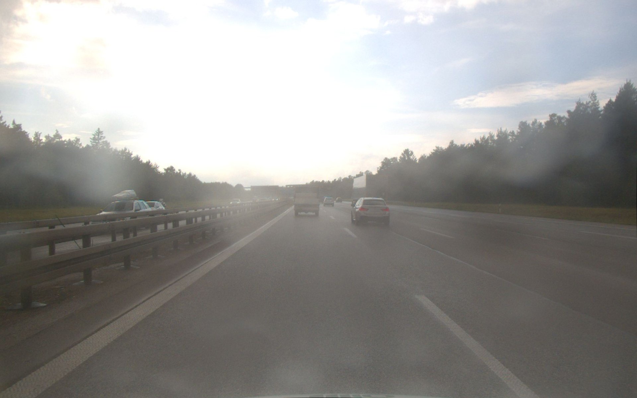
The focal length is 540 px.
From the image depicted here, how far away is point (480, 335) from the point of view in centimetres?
598

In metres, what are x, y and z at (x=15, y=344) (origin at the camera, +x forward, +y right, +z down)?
(5.61, -3.23, 1.48)

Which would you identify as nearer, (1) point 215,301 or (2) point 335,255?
(1) point 215,301

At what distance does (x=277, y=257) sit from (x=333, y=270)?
2.65m

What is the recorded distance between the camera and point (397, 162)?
199 ft

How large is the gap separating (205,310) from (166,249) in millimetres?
9053

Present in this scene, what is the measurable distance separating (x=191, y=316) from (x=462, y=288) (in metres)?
4.59

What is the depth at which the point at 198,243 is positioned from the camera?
17.1m

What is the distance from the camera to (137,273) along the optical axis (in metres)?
10.7

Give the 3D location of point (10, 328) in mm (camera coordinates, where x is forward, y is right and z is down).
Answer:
(6273, -3671, 1477)

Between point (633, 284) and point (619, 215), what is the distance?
38410 millimetres

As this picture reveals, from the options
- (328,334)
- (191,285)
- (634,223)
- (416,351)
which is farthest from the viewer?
(634,223)

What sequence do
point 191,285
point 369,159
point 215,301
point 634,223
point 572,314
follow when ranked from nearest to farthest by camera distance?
point 572,314 < point 215,301 < point 191,285 < point 634,223 < point 369,159

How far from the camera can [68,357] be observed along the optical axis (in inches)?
202

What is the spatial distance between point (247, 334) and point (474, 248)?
11.9 meters

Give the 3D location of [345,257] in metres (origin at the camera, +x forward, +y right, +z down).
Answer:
(13.41, 0.53, 1.47)

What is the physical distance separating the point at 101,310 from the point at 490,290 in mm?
6011

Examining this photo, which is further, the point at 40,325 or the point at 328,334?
the point at 40,325

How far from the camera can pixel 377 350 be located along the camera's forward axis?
545cm

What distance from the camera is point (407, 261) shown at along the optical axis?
42.8ft

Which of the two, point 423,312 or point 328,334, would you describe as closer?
point 328,334

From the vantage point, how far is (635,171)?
56869mm

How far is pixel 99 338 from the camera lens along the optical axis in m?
5.80
